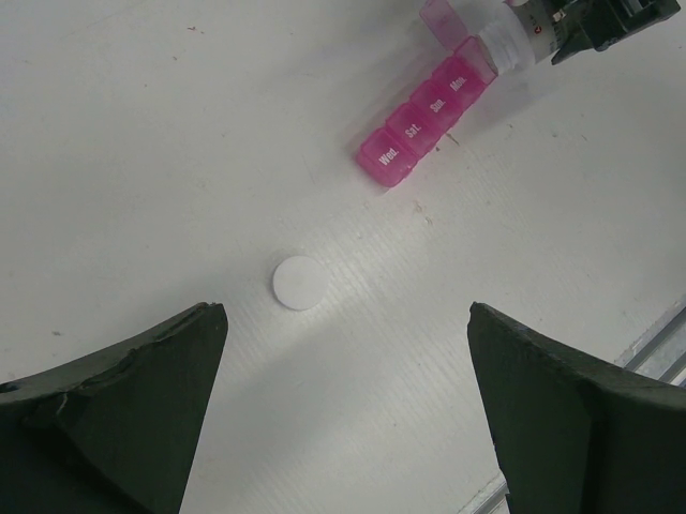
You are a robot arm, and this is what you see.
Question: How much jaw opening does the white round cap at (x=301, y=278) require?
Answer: 39 millimeters.

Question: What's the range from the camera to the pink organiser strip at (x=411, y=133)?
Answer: 312 millimeters.

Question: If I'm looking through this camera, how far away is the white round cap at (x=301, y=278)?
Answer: 304 millimeters.

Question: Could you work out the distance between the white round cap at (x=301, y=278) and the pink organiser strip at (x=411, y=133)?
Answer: 135 millimeters.

